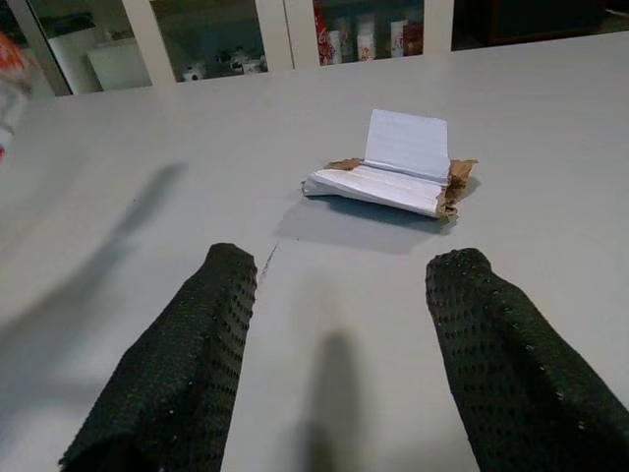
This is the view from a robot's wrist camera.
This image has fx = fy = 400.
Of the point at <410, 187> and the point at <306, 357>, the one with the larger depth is the point at <410, 187>.
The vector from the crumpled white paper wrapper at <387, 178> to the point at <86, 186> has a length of 252mm.
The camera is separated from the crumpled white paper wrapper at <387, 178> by 238mm.
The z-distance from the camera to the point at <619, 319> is 157mm.
